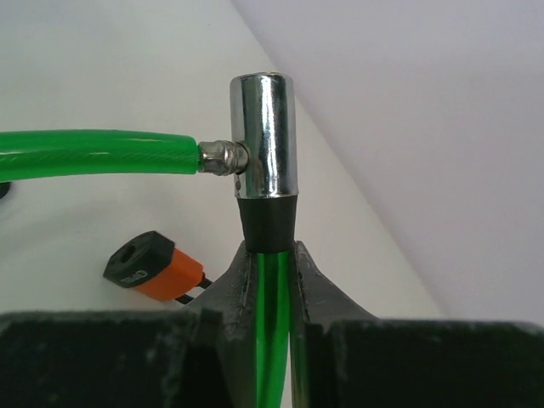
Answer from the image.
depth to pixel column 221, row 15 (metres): 0.546
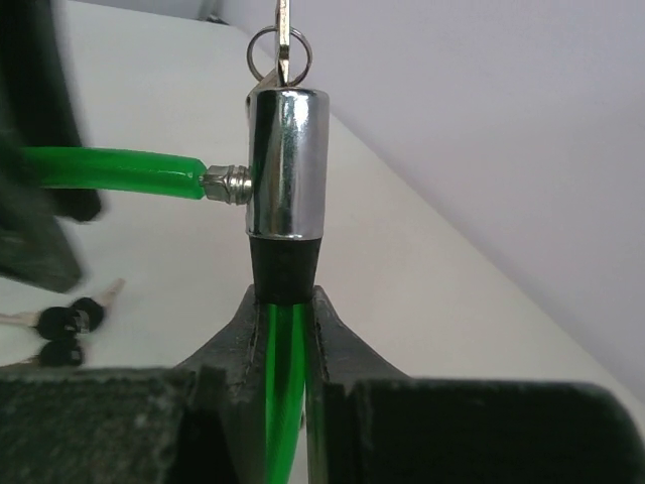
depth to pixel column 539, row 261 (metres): 0.596
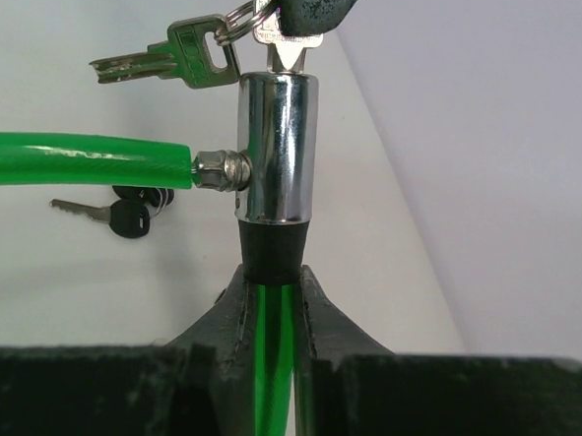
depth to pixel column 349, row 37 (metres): 0.751
